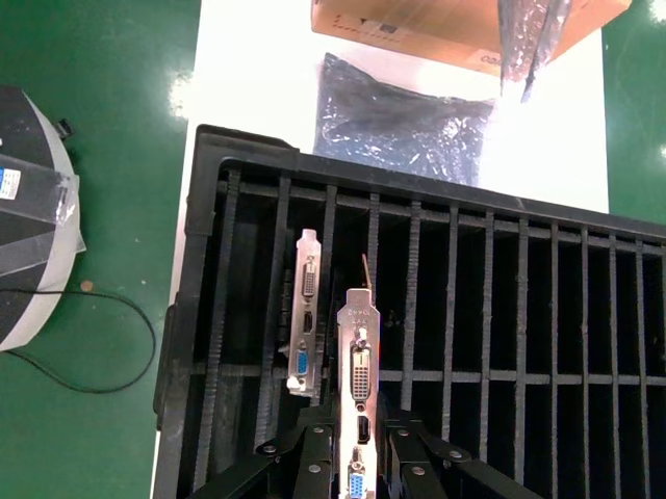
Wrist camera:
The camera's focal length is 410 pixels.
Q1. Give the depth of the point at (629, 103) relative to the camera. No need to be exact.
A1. 166 centimetres

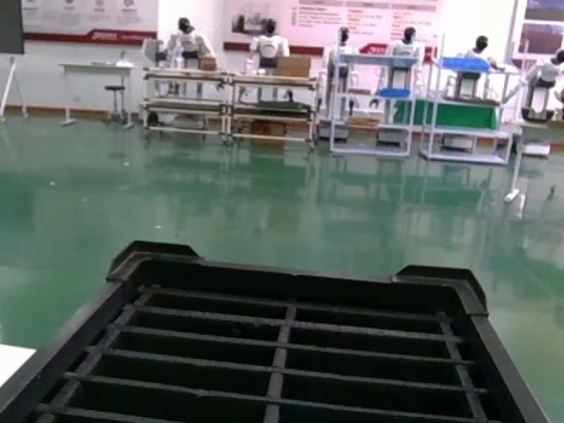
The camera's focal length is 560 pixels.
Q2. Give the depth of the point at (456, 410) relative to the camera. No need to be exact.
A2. 39 centimetres

